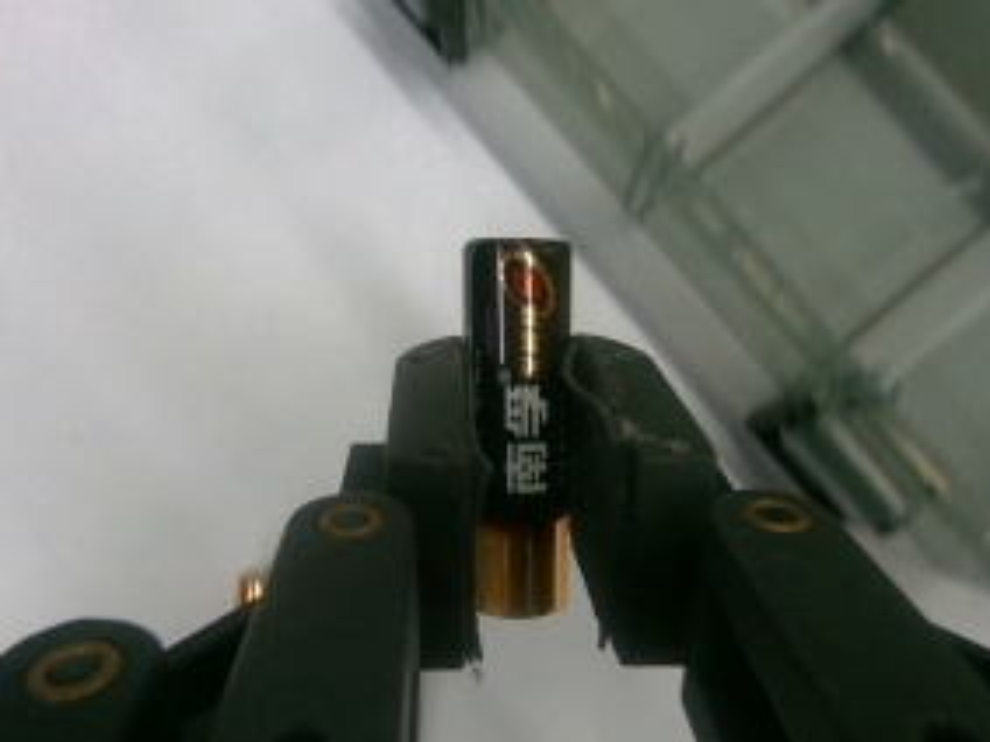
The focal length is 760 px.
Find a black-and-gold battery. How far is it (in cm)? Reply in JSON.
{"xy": [515, 288], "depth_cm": 9.5}
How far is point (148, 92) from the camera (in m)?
0.161
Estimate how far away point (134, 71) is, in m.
0.162
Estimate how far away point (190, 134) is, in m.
0.161
